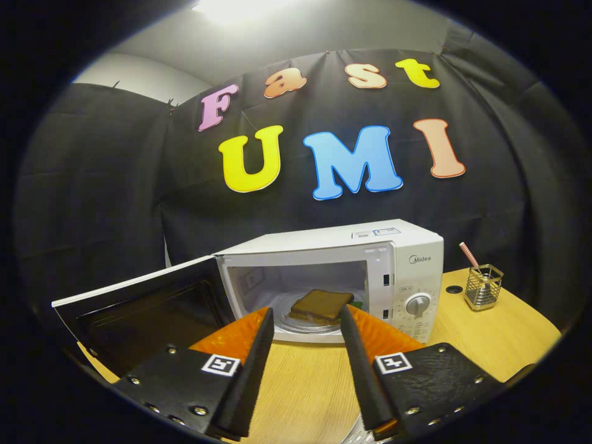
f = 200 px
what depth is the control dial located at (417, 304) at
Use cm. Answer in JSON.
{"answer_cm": 22.5}
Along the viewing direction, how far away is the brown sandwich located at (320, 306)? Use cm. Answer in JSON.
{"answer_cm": 38.8}
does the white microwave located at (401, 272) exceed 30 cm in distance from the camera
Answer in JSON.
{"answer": false}
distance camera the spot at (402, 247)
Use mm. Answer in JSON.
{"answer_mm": 231}
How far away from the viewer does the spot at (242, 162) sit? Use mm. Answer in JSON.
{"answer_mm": 847}
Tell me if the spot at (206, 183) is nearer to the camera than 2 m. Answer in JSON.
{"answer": true}
